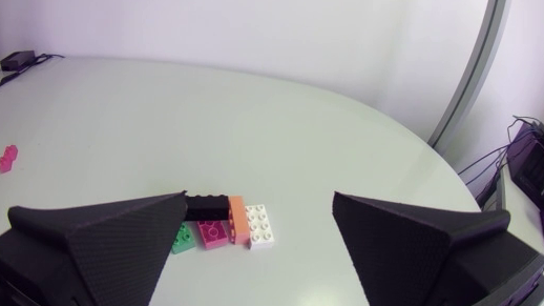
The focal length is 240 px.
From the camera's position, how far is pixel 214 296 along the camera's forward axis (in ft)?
0.817

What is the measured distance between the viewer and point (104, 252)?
4.9 cm

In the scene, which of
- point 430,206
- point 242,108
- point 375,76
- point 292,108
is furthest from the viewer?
point 375,76

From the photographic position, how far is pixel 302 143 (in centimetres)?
50.6

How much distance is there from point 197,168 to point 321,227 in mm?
228

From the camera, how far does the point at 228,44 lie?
68.0 centimetres

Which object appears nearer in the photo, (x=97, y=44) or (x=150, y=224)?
(x=150, y=224)

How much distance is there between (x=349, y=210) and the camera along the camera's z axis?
3.86 inches

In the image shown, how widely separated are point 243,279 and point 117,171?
0.275 meters

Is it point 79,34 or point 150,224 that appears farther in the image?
point 79,34

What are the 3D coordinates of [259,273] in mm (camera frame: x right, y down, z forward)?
(-14, 158, 284)

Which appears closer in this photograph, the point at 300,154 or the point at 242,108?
the point at 300,154

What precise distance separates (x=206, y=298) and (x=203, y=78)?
588 mm

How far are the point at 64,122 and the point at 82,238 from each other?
1.906 feet

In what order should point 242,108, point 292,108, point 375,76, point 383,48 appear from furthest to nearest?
point 375,76
point 383,48
point 292,108
point 242,108

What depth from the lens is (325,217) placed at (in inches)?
14.62

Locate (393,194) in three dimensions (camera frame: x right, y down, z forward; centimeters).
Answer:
(24.5, 8.5, 43.5)

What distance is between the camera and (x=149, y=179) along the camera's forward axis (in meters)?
0.359

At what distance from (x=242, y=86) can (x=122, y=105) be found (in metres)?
0.333

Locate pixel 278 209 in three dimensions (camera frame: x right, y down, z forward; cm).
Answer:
(1.1, 8.9, 36.8)

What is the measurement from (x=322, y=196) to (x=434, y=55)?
669 mm

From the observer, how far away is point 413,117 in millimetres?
818

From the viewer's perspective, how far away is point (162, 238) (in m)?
0.083
